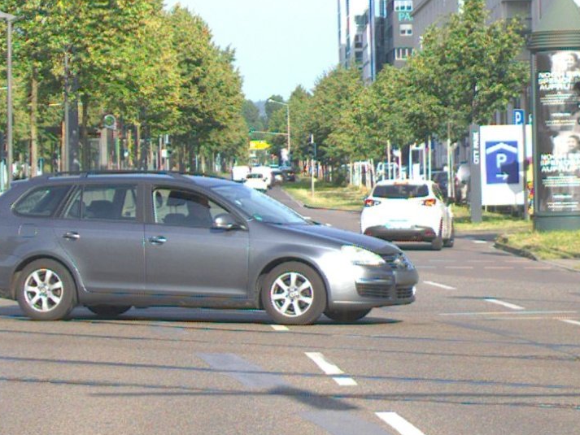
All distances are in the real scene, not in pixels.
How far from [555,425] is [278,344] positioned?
25.4 feet

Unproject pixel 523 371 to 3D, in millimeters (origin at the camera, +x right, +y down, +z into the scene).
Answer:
(1641, 1083, 19622)

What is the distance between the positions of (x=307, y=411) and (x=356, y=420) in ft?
2.35

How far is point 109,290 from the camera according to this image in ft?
89.2

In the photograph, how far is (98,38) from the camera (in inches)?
2939

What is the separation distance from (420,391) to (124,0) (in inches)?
2260

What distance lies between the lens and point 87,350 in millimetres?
22703

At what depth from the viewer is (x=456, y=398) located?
1760 centimetres

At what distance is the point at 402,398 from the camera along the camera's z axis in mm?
17767

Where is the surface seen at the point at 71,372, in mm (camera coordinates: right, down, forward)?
(-1576, 1116, 20110)

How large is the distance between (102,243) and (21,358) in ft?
17.9

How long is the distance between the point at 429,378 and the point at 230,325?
22.3 ft

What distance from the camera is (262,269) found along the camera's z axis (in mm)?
26558

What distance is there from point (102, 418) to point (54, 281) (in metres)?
11.1

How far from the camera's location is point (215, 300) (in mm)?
26806

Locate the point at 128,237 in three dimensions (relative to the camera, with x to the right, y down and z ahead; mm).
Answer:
(-1565, 193, 27043)

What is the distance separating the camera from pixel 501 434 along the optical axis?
15131mm

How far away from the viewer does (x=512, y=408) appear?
17.0 m
